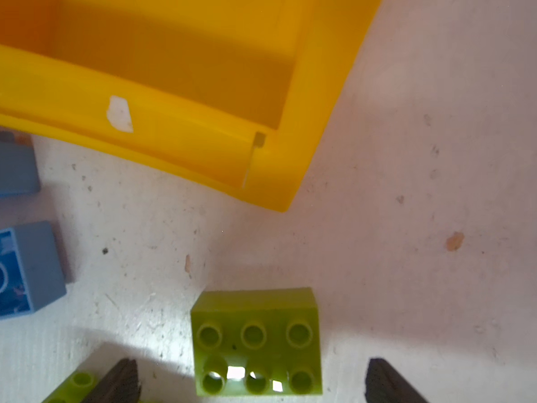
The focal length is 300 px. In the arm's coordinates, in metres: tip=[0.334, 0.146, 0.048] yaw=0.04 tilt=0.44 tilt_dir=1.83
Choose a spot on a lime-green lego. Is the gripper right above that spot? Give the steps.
Lime-green lego: pixel (256, 341)
Going straight down, the gripper lands at: (249, 346)
Error right in the image ≈ 0.002 m
Error up in the image ≈ 0.002 m
Image right, in the arm's axes = (cos(yaw), sin(yaw)) = (cos(0.04), sin(0.04)) = (0.999, 0.040)
Image up, in the arm's axes = (-sin(yaw), cos(yaw)) = (-0.040, 0.999)
Move = error right × image right + error up × image up = 0.002 × (0.999, 0.040) + 0.002 × (-0.040, 0.999) = (0.002, 0.002) m
New position = tip + move = (0.334, 0.146) + (0.002, 0.002) = (0.336, 0.148) m
Length of the move = √(0.002² + 0.002²) = 0.003 m
Lined up (within 0.02 m)? 0.003 < 0.02, so yes
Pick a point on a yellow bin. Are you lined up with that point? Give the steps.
Yellow bin: pixel (132, 121)
Going straight down, the gripper lands at: (249, 346)
Error right in the image ≈ -0.032 m
Error up in the image ≈ 0.072 m
Image right, in the arm's axes = (cos(yaw), sin(yaw)) = (cos(0.04), sin(0.04)) = (0.999, 0.040)
Image up, in the arm's axes = (-sin(yaw), cos(yaw)) = (-0.040, 0.999)
Move = error right × image right + error up × image up = -0.032 × (0.999, 0.040) + 0.072 × (-0.040, 0.999) = (-0.035, 0.071) m
New position = tip + move = (0.334, 0.146) + (-0.035, 0.071) = (0.299, 0.217) m
Length of the move = √((-0.035)² + 0.071²) = 0.079 m
Lined up (within 0.02 m)? 0.079 ≥ 0.02, so no
